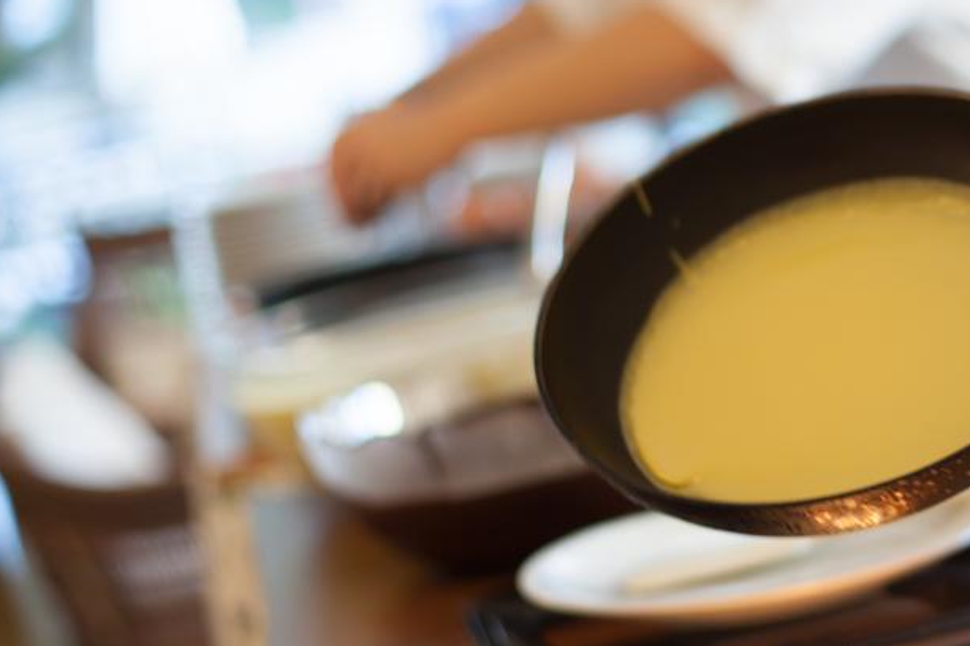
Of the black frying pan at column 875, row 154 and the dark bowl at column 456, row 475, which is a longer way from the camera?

The dark bowl is the farther one.

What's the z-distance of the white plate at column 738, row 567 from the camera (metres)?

About 1.66 m from the camera.

